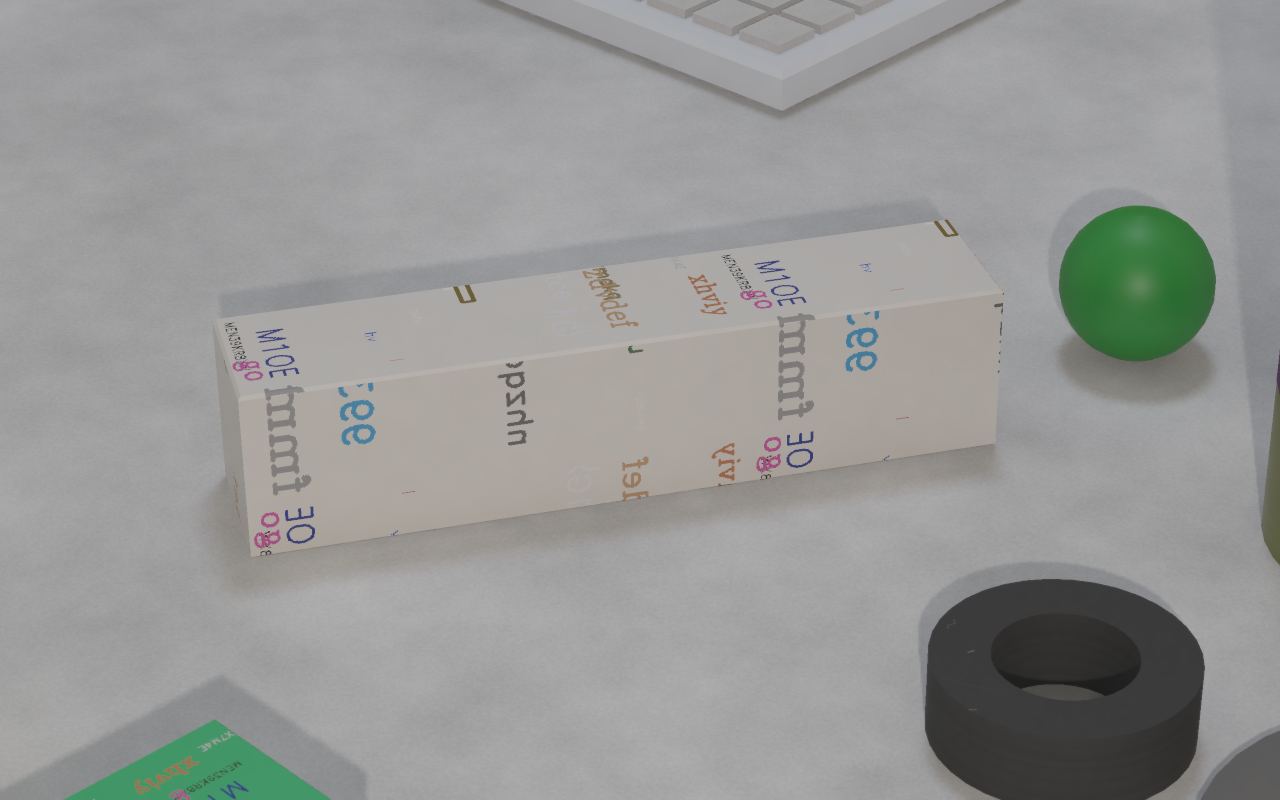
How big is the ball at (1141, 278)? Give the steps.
True size ≈ 3.9 cm
Opposite edges: (1082, 338), (1192, 228)
Size in pixels = √((1192 − 1082)² + (338 − 228)²) = 156 px
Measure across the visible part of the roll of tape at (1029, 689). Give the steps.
True size ≈ 5.8 cm
Opposite edges: (926, 689), (1202, 689)
Size in pixels = 1202 − 926 = 276 px
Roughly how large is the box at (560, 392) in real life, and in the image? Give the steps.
True size ≈ 18.9 cm
Opposite edges: (223, 439), (1001, 333)
Size in pixels = √((1001 − 223)² + (439 − 333)²) = 785 px
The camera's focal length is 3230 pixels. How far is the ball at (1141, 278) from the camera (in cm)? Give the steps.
Depth = focal length × true size ÷ size in pixels = 3230 × 3.9 ÷ 156 = 80.8 cm
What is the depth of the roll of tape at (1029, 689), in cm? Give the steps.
Depth = focal length × true size ÷ size in pixels = 3230 × 5.8 ÷ 276 = 67.9 cm
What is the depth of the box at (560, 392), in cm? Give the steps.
Depth = focal length × true size ÷ size in pixels = 3230 × 18.9 ÷ 785 = 77.8 cm
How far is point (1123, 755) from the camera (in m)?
0.668
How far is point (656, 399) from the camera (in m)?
0.765
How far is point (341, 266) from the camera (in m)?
0.881
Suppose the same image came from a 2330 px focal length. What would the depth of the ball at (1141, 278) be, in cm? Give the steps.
Depth = focal length × true size ÷ size in pixels = 2330 × 3.9 ÷ 156 = 58.2 cm
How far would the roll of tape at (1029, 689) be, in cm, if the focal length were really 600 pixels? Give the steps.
Depth = focal length × true size ÷ size in pixels = 600 × 5.8 ÷ 276 = 12.6 cm
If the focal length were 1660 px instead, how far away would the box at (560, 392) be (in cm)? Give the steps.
Depth = focal length × true size ÷ size in pixels = 1660 × 18.9 ÷ 785 = 40.0 cm
